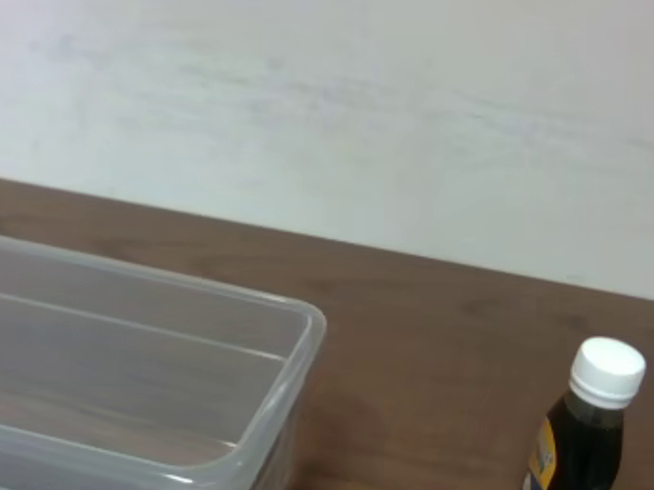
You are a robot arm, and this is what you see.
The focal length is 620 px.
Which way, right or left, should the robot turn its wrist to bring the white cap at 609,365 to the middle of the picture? Right
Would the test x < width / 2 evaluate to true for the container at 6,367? Yes
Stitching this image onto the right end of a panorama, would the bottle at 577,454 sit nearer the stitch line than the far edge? No
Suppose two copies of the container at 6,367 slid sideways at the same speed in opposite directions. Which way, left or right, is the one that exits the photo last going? Right
